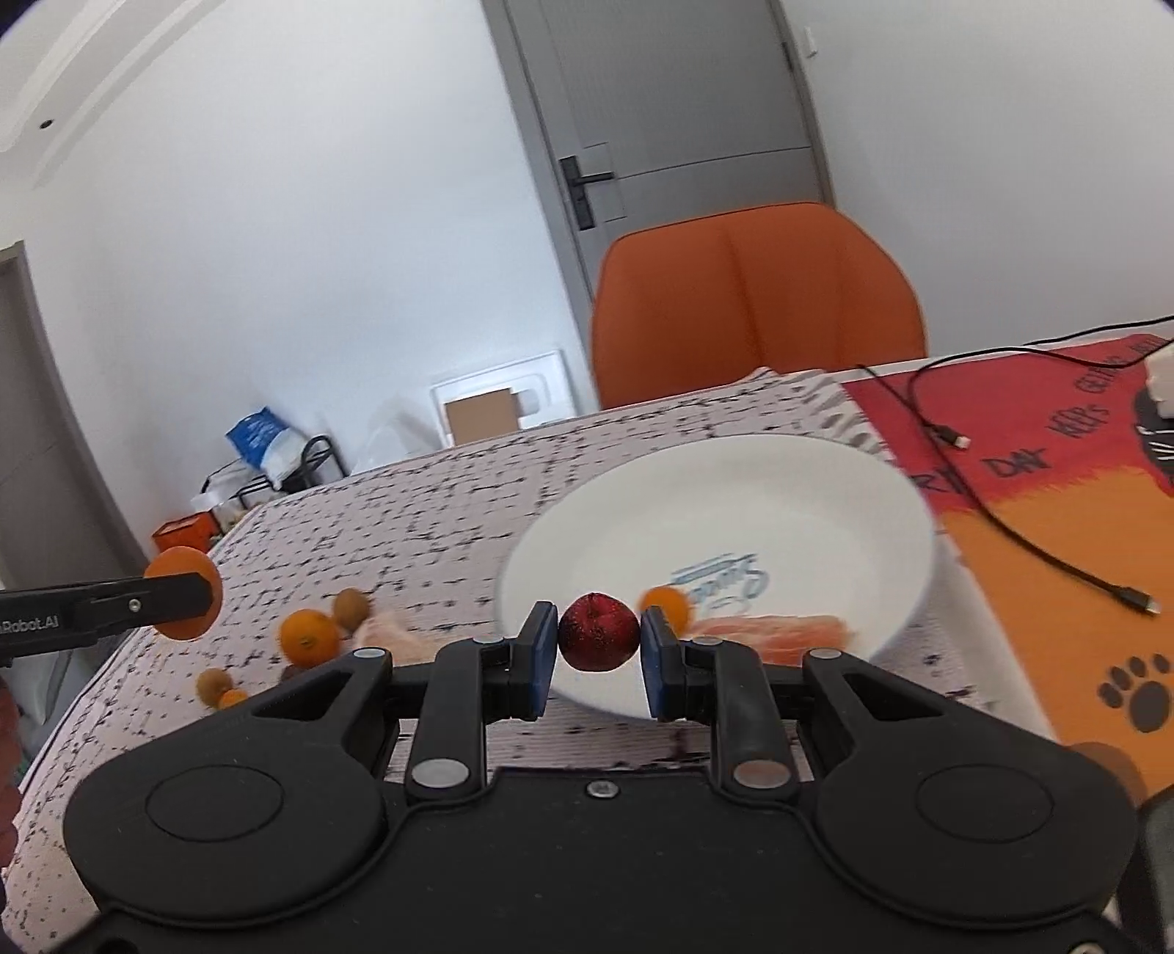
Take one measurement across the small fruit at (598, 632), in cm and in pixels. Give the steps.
True span ≈ 1.9 cm
Edges: (598, 594), (598, 671)
Apparent span = 671 - 594 = 77 px
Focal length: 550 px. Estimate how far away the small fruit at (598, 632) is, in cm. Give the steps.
Depth = focal length × true span / apparent span = 550 × 1.9 / 77 = 13.6 cm
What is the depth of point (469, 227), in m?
1.564
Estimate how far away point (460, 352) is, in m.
1.763
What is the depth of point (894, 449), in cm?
34.7
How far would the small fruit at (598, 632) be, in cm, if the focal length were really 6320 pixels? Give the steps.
Depth = focal length × true span / apparent span = 6320 × 1.9 / 77 = 155.9 cm
